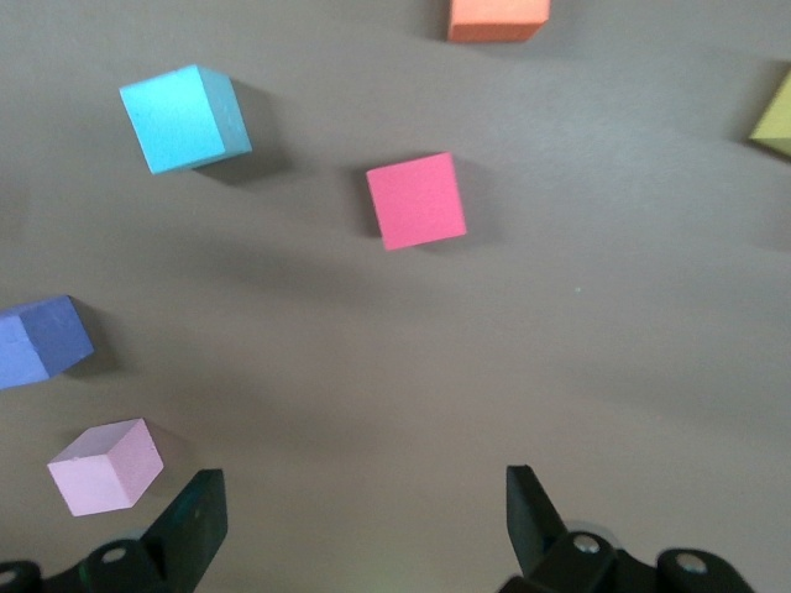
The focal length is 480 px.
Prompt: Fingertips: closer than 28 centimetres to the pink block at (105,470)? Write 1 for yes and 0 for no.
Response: 0

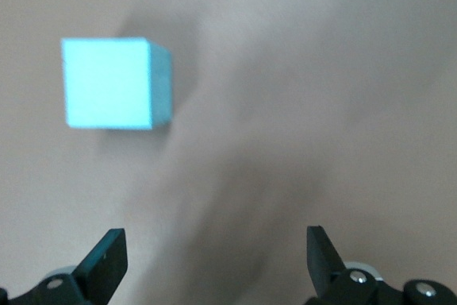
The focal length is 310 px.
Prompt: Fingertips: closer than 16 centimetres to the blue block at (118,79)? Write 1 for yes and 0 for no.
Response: 1

